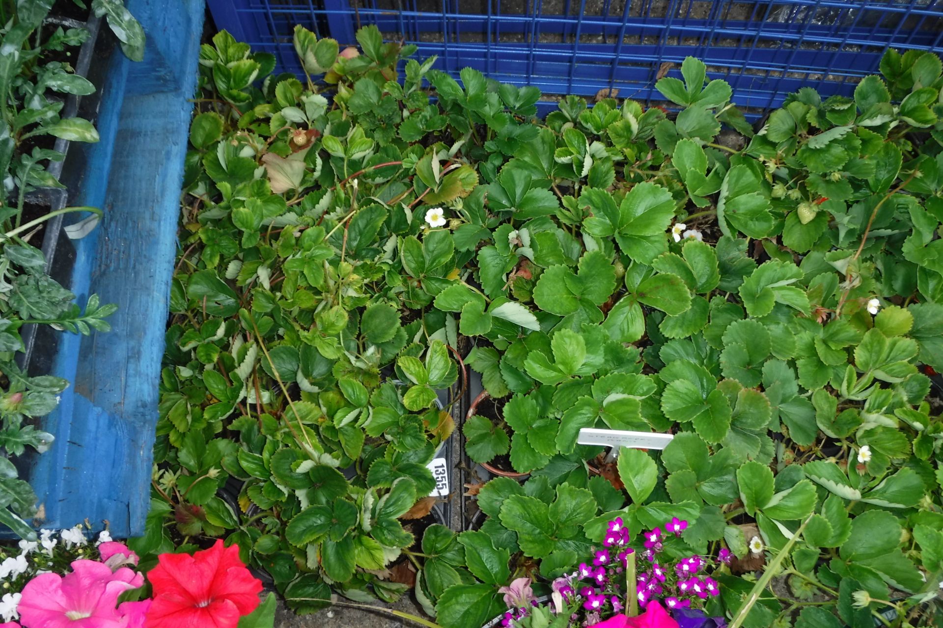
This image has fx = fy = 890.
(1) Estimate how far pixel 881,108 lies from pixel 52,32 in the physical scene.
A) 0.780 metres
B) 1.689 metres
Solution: A) 0.780 metres
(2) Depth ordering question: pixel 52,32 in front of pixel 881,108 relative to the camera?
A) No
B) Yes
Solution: B) Yes
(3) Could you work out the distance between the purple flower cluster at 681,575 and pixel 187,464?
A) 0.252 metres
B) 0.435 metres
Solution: B) 0.435 metres
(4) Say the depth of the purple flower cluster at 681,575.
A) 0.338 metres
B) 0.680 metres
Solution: B) 0.680 metres
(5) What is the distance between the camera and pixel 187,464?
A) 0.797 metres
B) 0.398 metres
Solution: A) 0.797 metres
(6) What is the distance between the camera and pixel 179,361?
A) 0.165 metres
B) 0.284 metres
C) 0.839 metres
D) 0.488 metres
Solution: C) 0.839 metres
